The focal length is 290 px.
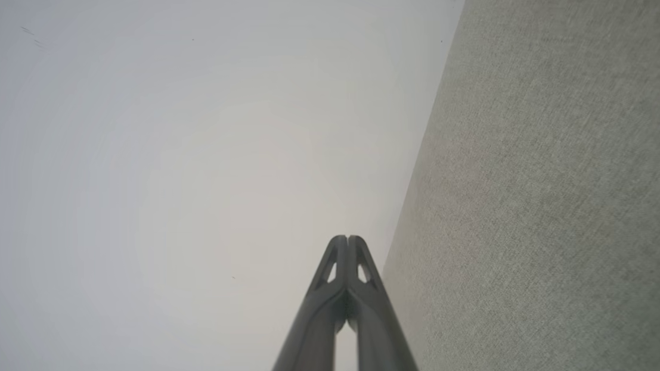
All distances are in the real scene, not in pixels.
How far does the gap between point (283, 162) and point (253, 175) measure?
6.5 centimetres

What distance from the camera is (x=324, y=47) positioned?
0.497 metres

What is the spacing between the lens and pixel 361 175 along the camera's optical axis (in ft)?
1.929

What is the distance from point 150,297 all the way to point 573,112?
32.69 inches

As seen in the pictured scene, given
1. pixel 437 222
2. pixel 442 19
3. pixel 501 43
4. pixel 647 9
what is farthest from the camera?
pixel 442 19

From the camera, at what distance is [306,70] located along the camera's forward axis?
512mm

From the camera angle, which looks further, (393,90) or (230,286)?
(230,286)

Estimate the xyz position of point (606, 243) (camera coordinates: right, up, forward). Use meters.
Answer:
(0.119, -0.025, 0.119)

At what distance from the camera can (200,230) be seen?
24.69 inches

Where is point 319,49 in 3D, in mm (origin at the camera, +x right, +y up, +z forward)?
(-18, 226, 499)

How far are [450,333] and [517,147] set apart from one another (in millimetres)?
155

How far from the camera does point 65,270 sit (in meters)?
0.656

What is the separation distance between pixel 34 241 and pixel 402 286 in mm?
767

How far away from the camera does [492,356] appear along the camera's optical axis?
18.0 cm

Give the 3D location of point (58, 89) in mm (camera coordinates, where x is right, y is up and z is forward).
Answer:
(-461, 164, 508)

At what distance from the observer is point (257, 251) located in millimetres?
654

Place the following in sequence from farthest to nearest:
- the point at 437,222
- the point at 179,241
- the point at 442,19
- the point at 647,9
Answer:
the point at 179,241 → the point at 442,19 → the point at 437,222 → the point at 647,9

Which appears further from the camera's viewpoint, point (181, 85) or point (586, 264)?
point (181, 85)

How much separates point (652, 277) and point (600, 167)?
0.050 metres

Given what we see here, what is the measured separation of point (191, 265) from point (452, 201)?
0.600 m

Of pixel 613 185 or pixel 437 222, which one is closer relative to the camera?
pixel 613 185

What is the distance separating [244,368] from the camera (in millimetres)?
811

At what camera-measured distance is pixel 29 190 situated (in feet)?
1.908
